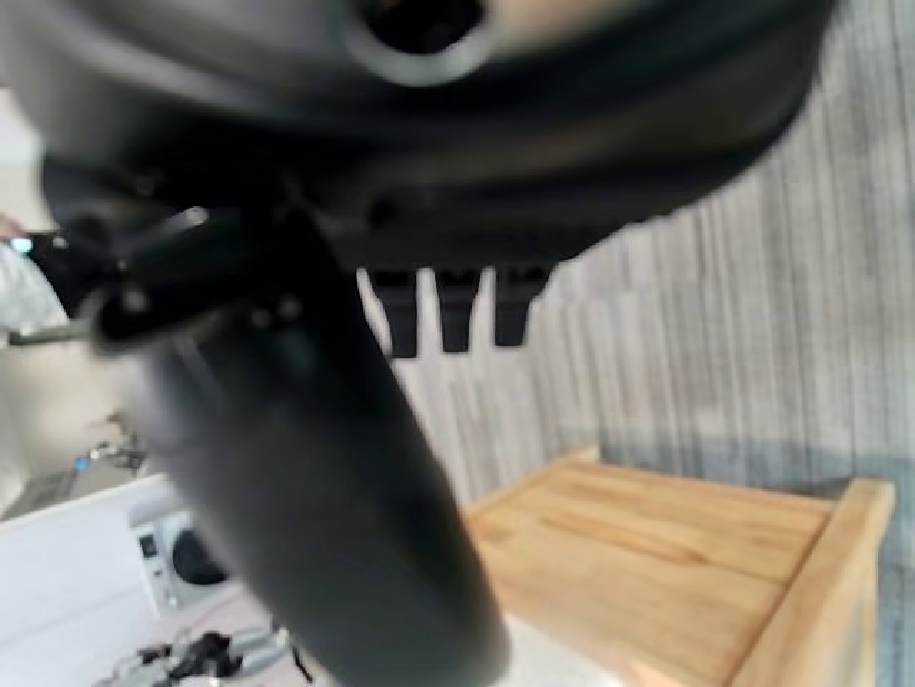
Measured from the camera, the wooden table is 40.0 cm away.
